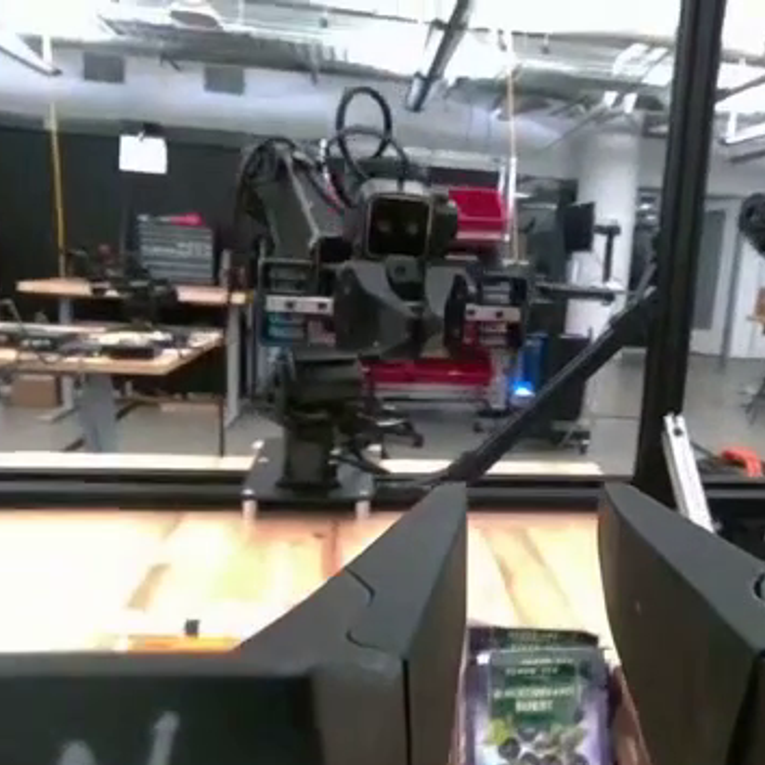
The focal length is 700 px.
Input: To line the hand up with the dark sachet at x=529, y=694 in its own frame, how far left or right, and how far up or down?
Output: right by 16 mm, then down by 181 mm
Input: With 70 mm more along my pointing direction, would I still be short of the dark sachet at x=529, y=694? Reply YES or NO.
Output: YES
